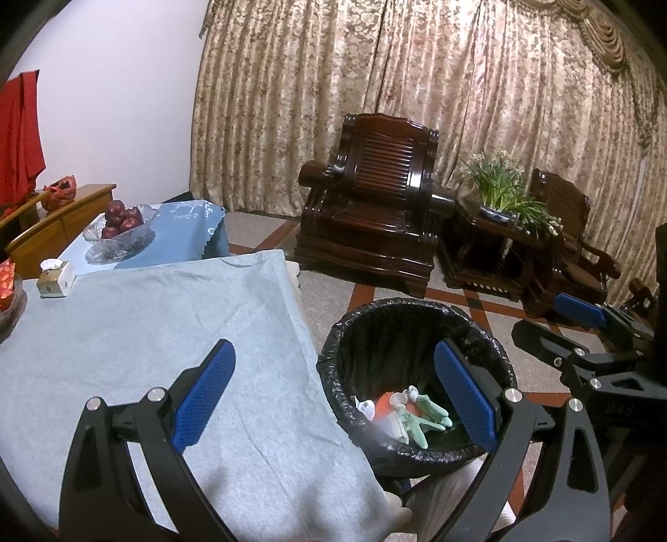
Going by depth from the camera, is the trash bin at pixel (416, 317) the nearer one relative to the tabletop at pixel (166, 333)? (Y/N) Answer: N
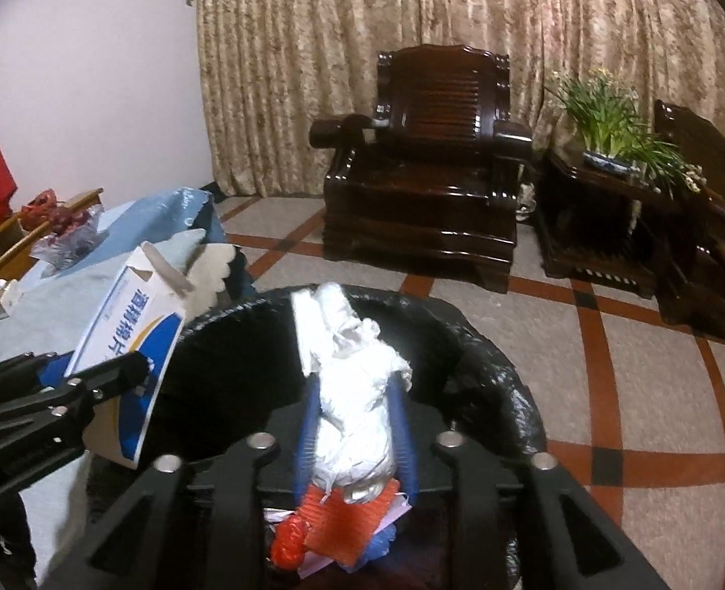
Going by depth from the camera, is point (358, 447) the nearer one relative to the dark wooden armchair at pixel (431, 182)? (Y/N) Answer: Y
